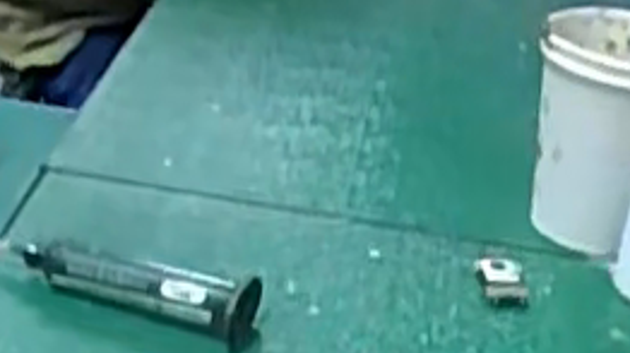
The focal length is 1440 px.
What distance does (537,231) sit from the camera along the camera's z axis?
0.621m

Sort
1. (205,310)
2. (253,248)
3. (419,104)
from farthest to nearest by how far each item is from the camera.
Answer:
(419,104) → (253,248) → (205,310)

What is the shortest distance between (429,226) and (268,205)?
71mm

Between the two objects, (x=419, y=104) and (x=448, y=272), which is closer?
(x=448, y=272)

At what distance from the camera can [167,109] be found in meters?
0.701

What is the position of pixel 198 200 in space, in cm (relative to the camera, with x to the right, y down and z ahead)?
(-5.1, 1.0, 62.4)

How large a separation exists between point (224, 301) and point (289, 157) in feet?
0.496

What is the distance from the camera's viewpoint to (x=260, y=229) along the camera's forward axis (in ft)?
2.001

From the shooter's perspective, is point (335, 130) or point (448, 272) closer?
point (448, 272)

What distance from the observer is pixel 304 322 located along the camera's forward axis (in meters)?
0.542

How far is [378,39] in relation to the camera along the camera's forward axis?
0.810 metres

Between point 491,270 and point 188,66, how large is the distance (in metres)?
0.230

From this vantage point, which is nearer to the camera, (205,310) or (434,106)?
(205,310)

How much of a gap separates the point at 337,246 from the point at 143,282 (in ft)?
0.340

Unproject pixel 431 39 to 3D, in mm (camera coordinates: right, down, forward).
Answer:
(67, -79, 825)

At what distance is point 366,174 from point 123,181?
0.390ft

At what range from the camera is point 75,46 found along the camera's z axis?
1.286 metres

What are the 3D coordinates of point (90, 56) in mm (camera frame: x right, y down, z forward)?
(-202, -108, 1292)

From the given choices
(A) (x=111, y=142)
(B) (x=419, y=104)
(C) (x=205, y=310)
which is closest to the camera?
(C) (x=205, y=310)

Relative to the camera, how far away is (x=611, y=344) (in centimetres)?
56.5

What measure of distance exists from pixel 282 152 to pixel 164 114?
6.6 centimetres

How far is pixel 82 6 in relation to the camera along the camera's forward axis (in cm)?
125.3

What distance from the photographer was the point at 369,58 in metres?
0.808
